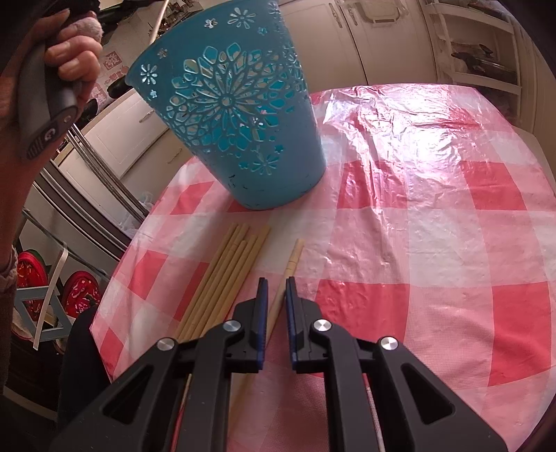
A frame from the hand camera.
[request] Locate the checked tablecloth and estimate the distance from the camera (mm). If something is missing from the image, reply "skip".
[reply] (417, 243), 110 mm
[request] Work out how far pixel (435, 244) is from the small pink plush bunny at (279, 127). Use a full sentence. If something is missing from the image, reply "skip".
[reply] skip
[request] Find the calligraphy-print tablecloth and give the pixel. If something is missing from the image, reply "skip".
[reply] skip
[request] Along the viewing direction, how far away is pixel (216, 204)? Use a full sentence.
[reply] Pixel (216, 204) lies at roughly 226 mm from the camera.
[request] Is there a lone chopstick in view? True or false?
[reply] True.
